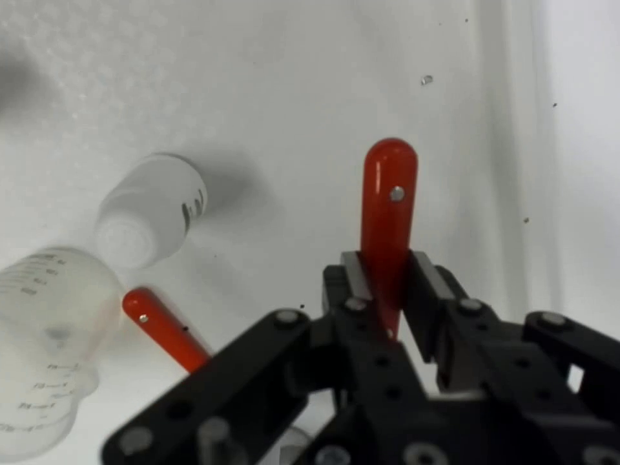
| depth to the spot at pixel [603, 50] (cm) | 24.9 |
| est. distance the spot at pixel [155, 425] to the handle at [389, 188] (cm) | 9.8 |
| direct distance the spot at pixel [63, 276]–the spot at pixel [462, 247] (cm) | 22.1 |
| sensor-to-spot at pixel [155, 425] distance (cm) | 8.4 |
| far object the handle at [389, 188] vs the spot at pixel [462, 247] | spot at pixel [462, 247] |
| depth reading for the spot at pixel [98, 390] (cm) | 31.2 |
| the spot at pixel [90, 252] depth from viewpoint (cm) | 27.3 |
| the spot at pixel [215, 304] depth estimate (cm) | 29.0 |
